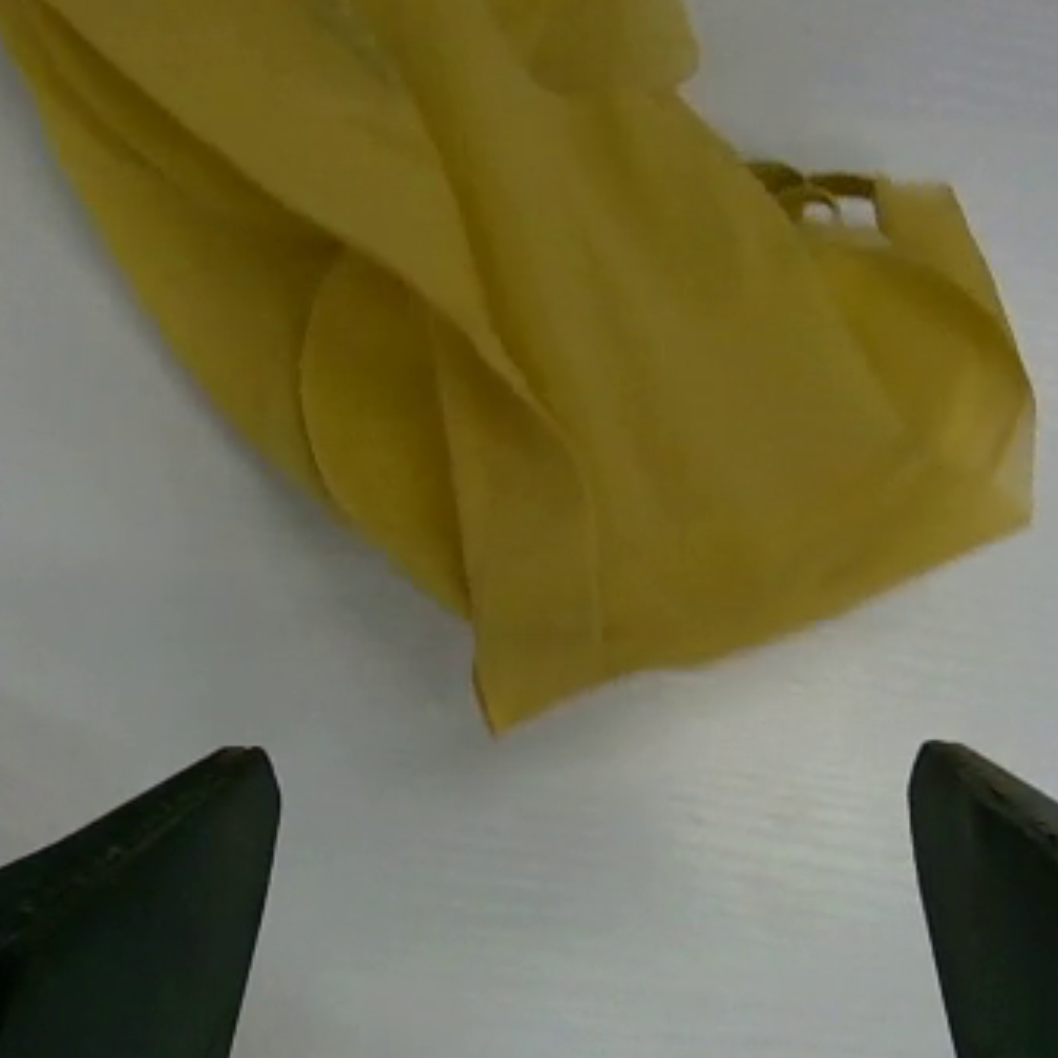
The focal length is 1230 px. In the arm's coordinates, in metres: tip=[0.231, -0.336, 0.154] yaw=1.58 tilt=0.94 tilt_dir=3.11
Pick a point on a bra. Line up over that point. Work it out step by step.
Bra: at (599, 338)
Going straight down, the gripper lands at: (556, 747)
Offset right in the picture ≈ 0.007 m
Offset up in the picture ≈ 0.080 m
Picture right, in the arm's axes = (cos(yaw), sin(yaw)) = (cos(1.58), sin(1.58)) = (-0.009, 1.000)
Picture up, in the arm's axes = (-sin(yaw), cos(yaw)) = (-1.000, -0.009)
Move = offset right * picture right + offset up * picture up = 0.007 * (-0.009, 1.000) + 0.080 * (-1.000, -0.009) = (-0.080, 0.006) m
Goal = tip + move = (0.231, -0.336) + (-0.080, 0.006) = (0.151, -0.330) m
Distance to move = sqrt((-0.080)^2 + 0.006^2) = 0.080 m
Lined up before the move (within 0.02 m)? 0.080 >= 0.02, so no
